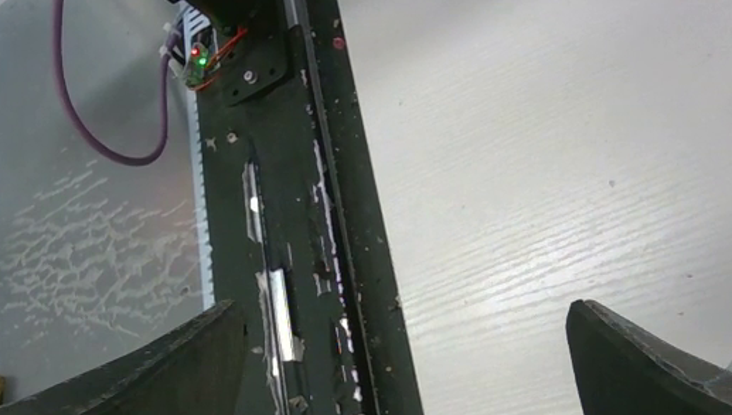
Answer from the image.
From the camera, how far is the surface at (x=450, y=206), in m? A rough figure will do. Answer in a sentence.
Relative to the camera, the surface at (x=450, y=206) sits at a depth of 0.40 m.
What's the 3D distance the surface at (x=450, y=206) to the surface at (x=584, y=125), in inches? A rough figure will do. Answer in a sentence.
Measured point to point, the surface at (x=450, y=206) and the surface at (x=584, y=125) are 4 in apart.
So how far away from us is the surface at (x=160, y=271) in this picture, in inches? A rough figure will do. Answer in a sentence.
Measured from the camera, the surface at (x=160, y=271) is 21 in away.
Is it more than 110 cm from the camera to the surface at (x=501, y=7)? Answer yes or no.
No.
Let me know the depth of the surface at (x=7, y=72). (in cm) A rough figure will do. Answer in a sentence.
Measured from the camera, the surface at (x=7, y=72) is 78 cm away.
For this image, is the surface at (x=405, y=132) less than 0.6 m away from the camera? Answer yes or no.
Yes.
